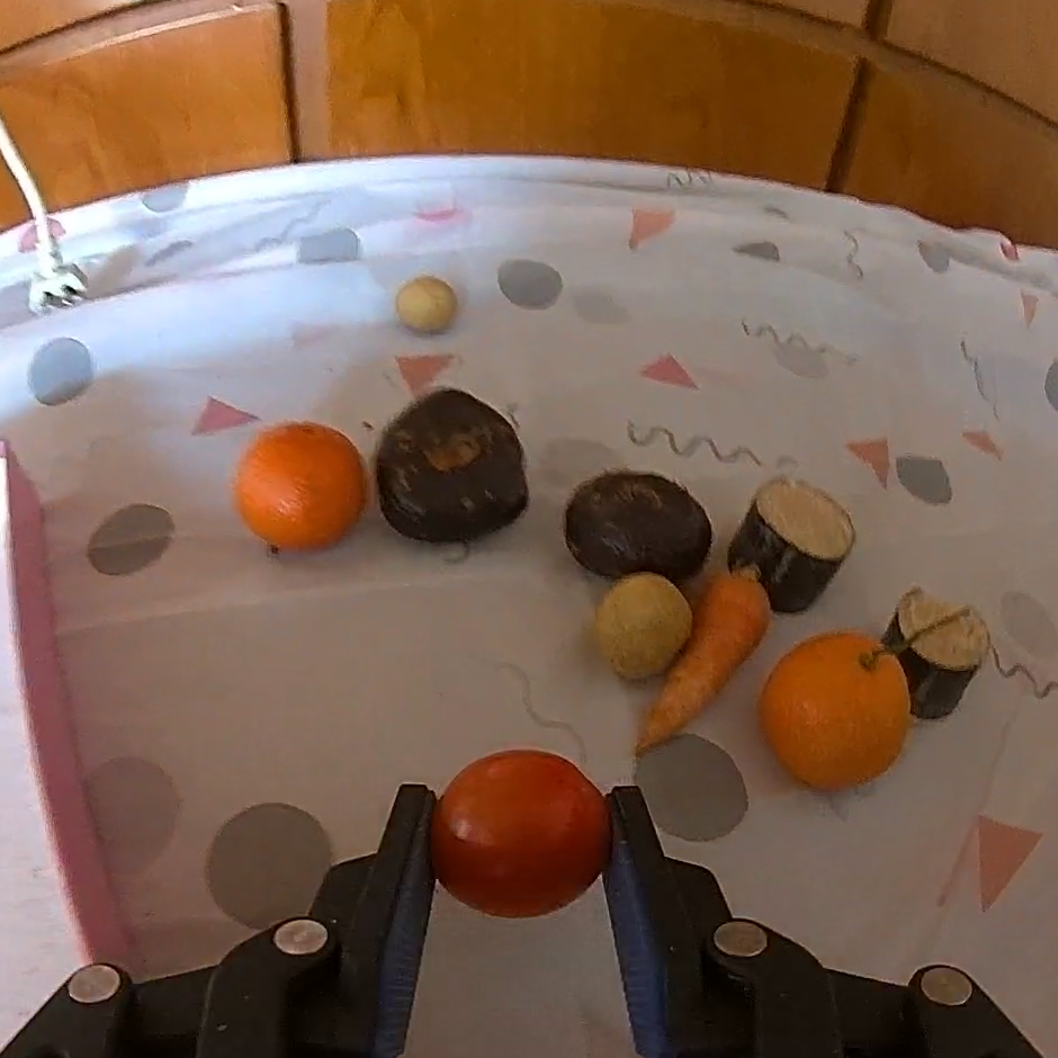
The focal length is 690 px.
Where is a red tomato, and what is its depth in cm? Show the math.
Pixel: (518, 826)
Edge pixels: (431, 833), (609, 833)
Apparent size = 609 − 431 = 178 px
True size ≈ 2.8 cm
Depth = focal length × true size / apparent size = 690 × 2.8 / 178 = 10.9 cm
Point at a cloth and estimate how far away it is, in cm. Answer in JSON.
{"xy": [718, 334], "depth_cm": 30.5}
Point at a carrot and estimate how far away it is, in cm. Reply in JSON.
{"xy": [731, 608], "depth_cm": 18.3}
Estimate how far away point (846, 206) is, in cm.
41.6
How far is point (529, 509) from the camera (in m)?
0.221
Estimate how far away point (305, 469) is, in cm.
18.4
